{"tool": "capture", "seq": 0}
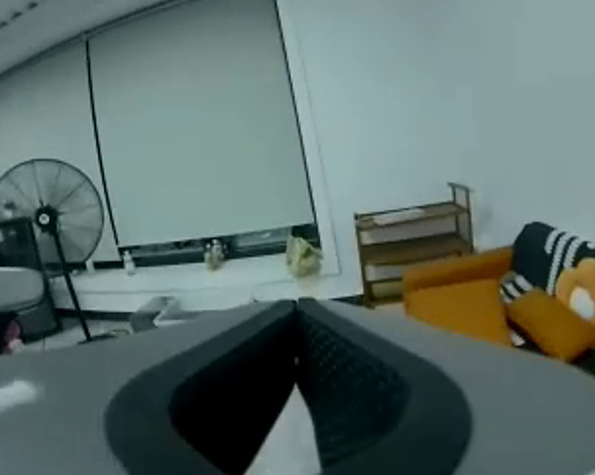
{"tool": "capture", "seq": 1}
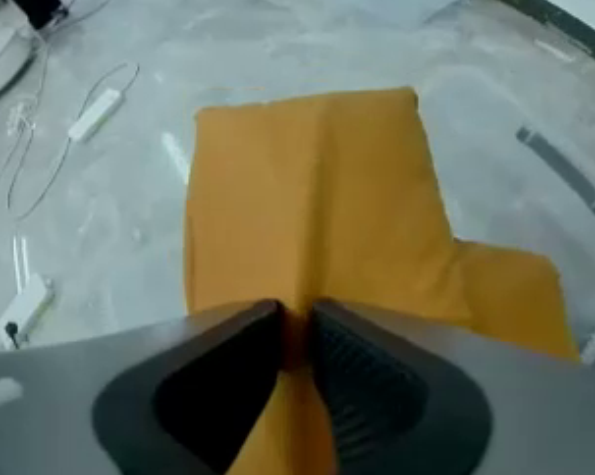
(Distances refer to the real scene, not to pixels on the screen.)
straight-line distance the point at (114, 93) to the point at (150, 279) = 0.67 meters
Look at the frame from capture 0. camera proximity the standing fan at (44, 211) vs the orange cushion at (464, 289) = The orange cushion
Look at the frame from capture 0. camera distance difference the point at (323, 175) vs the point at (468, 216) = 0.30 meters
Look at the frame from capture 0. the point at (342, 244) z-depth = 2.04 meters
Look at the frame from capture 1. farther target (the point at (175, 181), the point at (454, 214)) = The point at (175, 181)
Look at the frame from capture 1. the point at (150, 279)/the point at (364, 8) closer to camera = The point at (150, 279)
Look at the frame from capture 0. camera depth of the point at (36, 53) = 1.93 meters
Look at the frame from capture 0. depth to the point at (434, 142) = 1.78 meters
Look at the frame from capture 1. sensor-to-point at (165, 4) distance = 1.04 meters
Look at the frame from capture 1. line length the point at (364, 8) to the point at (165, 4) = 0.95 meters
